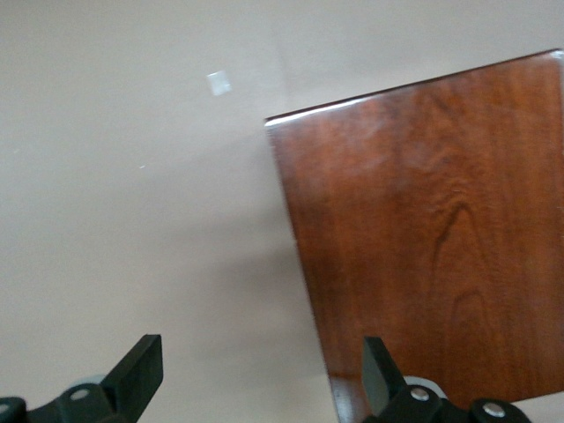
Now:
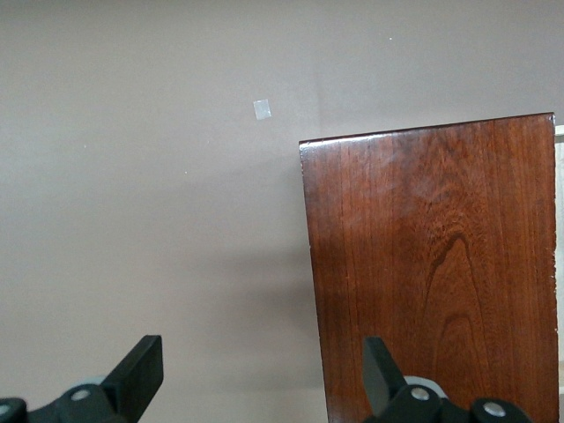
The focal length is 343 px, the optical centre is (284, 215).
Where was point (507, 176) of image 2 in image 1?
[511, 131]
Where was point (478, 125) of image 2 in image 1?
[475, 74]
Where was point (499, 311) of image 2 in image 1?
[511, 282]
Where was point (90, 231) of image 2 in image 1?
[44, 247]
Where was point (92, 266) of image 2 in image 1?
[54, 285]
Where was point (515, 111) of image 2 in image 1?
[500, 53]
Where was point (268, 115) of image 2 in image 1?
[226, 88]
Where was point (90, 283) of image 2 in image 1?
[56, 304]
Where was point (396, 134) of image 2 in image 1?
[379, 96]
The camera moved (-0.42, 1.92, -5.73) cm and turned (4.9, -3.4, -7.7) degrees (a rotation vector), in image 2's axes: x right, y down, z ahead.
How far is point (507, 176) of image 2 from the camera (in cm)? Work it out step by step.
Same point in image 1: (511, 131)
Lens distortion: small
Corrected for the turn = (511, 131) rotated by (-4.9, 3.4, 7.7) degrees = (546, 192)
Disparity in x = 546 - 507 = 39 px
Pixels from centre = 546 - 284 = 262 px
Depth = (focal length * move right - pixels from centre * move ahead) / disparity = (343 * (-0.42) - 262 * (-5.73)) / 39 = (-144.06 - (-1501.26)) / 39 = 1357.2 / 39 = 34.8 cm
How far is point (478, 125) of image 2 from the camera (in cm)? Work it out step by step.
Same point in image 1: (475, 74)
Lens distortion: small
Corrected for the turn = (475, 74) rotated by (-4.9, 3.4, 7.7) degrees = (512, 131)
Disparity in x = 512 - 478 = 34 px
Pixels from centre = 512 - 284 = 228 px
Depth = (focal length * move right - pixels from centre * move ahead) / disparity = (343 * (-0.42) - 228 * (-5.73)) / 34 = (-144.06 - (-1306.44)) / 34 = 1162.38 / 34 = 34.2 cm
